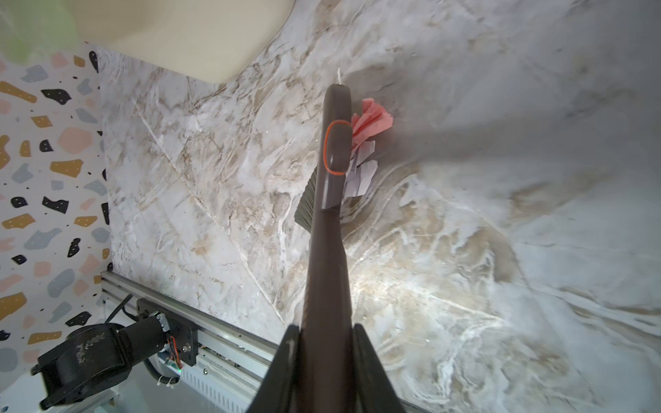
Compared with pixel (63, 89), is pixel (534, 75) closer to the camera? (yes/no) yes
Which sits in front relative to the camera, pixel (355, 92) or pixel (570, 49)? pixel (570, 49)
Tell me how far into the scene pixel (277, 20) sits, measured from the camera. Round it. 0.26 metres
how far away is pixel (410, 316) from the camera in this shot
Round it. 0.22 metres
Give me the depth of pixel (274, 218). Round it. 0.30 metres
